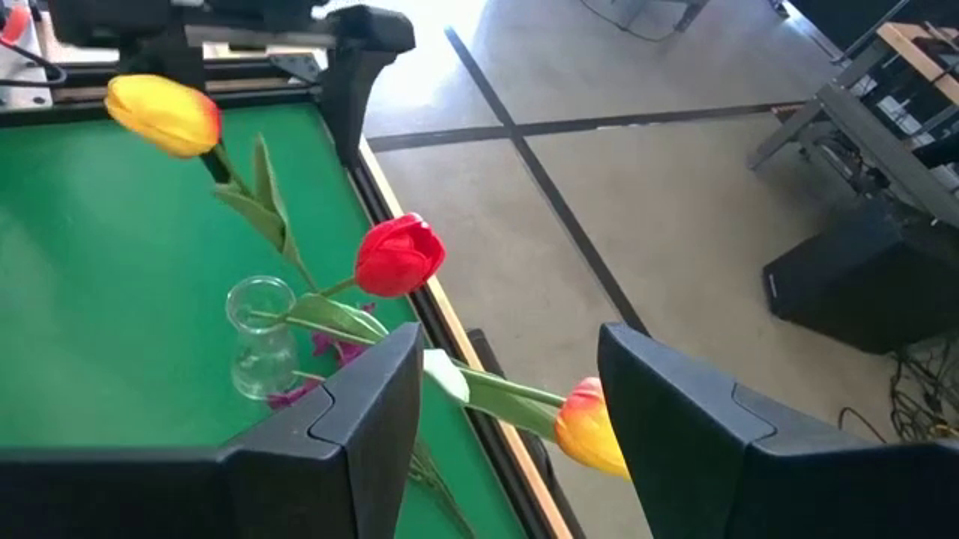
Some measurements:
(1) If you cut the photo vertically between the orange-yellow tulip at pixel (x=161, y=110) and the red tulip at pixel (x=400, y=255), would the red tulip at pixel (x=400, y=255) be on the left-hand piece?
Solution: no
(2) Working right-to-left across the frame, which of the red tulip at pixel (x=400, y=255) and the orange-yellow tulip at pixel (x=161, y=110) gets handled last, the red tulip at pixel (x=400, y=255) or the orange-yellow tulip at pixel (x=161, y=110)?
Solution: the orange-yellow tulip
